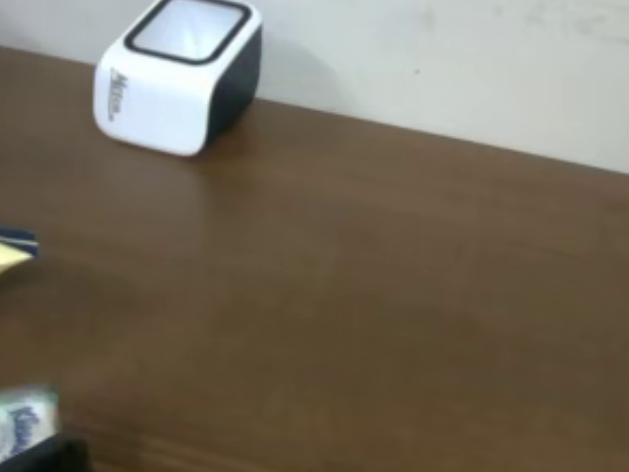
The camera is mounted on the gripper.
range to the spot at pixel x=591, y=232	0.490 metres
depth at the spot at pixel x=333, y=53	0.611 metres
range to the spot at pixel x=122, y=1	0.647 metres
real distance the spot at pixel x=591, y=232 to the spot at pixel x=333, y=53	0.270 metres
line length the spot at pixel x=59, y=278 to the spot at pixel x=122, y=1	0.333 metres
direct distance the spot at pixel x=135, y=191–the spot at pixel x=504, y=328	0.259 metres
